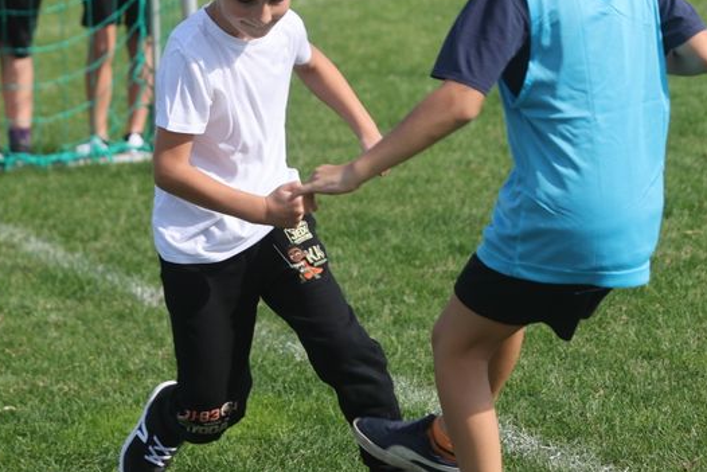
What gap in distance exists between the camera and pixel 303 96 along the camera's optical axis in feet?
32.2

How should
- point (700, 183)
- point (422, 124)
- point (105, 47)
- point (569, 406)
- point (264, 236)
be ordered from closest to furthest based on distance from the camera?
point (422, 124) → point (264, 236) → point (569, 406) → point (700, 183) → point (105, 47)

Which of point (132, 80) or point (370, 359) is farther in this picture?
point (132, 80)

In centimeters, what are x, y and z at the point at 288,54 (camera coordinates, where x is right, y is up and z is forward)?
(-15, 42, 430)

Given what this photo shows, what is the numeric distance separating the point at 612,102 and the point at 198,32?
37.4 inches

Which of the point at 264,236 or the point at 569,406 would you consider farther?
the point at 569,406

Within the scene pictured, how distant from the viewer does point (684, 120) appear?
853cm

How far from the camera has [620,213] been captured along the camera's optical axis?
3852 millimetres

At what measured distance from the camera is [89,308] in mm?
6330

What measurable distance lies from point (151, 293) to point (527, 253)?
112 inches

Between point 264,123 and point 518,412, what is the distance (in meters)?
1.32

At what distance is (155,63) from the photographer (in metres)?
8.83

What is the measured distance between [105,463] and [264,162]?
3.63 ft

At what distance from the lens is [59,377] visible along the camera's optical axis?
222 inches

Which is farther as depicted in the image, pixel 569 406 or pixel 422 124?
pixel 569 406

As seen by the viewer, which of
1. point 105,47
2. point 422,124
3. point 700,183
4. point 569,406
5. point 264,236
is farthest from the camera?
point 105,47

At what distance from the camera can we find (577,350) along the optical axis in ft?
18.4

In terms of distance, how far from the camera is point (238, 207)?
13.1ft

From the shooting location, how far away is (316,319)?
4.38 m

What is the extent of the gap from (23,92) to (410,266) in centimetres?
286

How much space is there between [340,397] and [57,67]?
6.86 meters

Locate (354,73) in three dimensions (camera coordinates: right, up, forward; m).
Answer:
(0.00, 0.88, 10.01)

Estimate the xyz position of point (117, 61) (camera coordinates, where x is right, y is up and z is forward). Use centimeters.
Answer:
(-128, 95, 1003)
